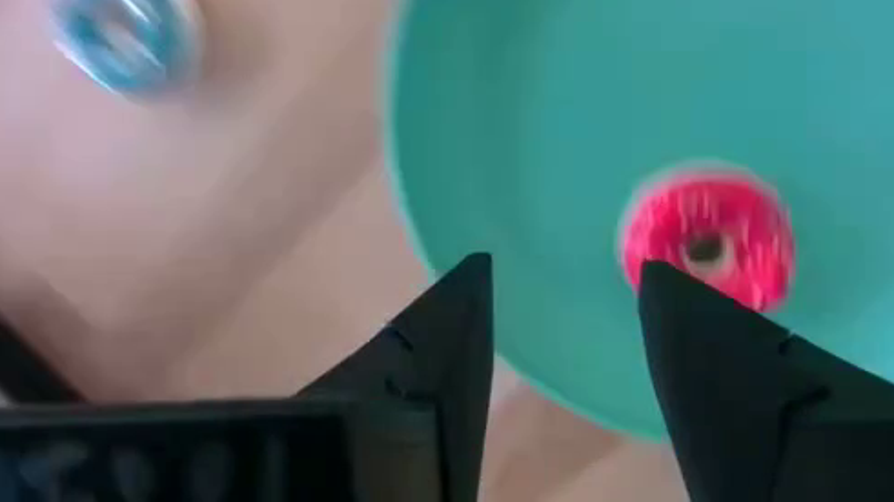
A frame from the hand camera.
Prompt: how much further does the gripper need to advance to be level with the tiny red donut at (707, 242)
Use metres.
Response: About 0.069 metres, forward only.

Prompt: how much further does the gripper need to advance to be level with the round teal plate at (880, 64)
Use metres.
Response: About 0.082 metres, forward only.

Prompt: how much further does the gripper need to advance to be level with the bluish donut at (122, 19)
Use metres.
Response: About 0.127 metres, forward only.

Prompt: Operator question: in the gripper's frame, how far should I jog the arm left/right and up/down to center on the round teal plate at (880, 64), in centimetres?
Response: It's 9.9 centimetres to the right and 2.8 centimetres up.

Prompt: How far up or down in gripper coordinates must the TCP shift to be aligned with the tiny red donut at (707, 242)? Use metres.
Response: In the end effector's frame, the vertical correction needed to align with the tiny red donut at (707, 242) is 0.025 metres down.

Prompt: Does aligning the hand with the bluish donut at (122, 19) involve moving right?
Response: No

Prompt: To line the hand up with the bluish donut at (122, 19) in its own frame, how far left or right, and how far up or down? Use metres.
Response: To center the bluish donut at (122, 19) on the tool axis, the gripper moves 0.158 metres to the left and 0.038 metres up.

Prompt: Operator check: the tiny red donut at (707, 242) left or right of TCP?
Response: Right.

